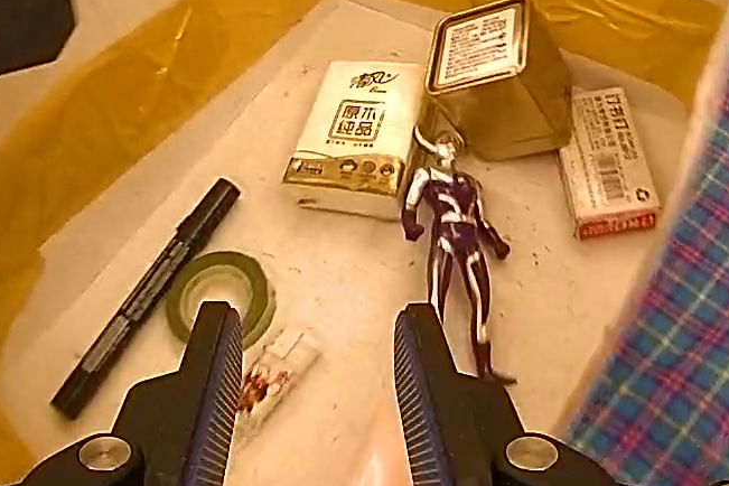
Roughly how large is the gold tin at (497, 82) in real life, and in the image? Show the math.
Physical span ≈ 6.6 cm
Opposite edges: (475, 8), (520, 156)
Span in the image = √((520 − 475)² + (156 − 8)²) = 155 px
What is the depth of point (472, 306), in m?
0.259
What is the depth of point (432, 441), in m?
0.086
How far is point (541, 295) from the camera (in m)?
0.264
